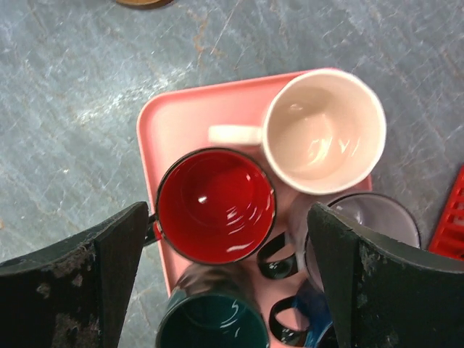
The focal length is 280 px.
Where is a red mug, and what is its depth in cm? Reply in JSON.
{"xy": [214, 215], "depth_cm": 28.6}
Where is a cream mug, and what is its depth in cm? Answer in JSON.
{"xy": [321, 134], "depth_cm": 27.0}
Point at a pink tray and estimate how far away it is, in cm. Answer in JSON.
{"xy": [175, 121], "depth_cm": 28.2}
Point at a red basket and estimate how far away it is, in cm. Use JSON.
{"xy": [446, 243], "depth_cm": 27.2}
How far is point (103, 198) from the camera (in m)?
0.291
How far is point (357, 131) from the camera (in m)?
0.219
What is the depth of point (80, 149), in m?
0.286
